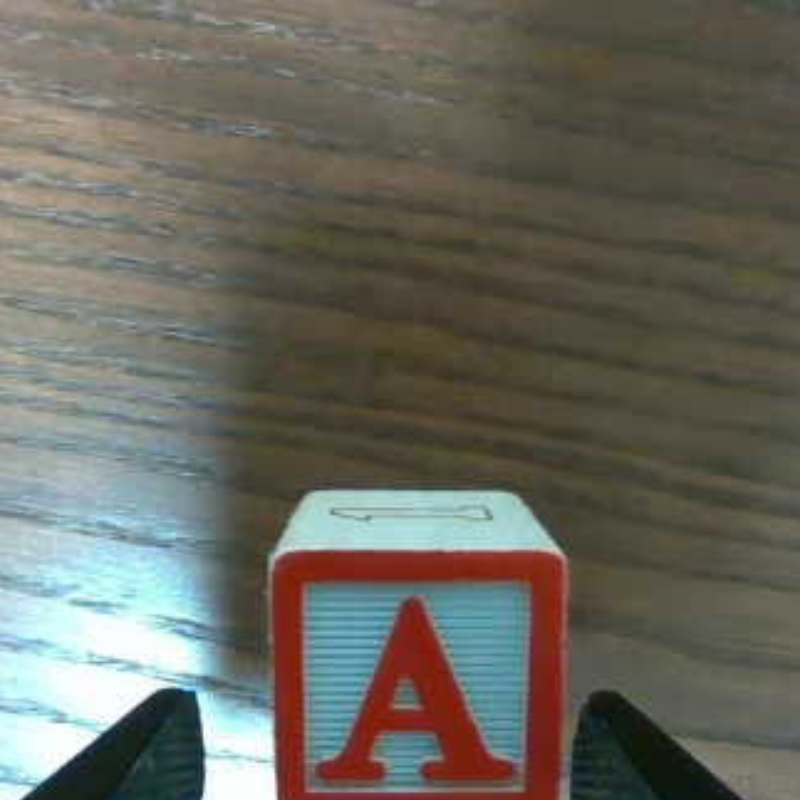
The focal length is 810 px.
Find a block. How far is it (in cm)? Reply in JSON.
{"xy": [414, 573], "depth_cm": 8.0}
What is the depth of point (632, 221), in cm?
10.4
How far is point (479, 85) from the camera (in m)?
0.10
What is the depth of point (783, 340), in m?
0.11
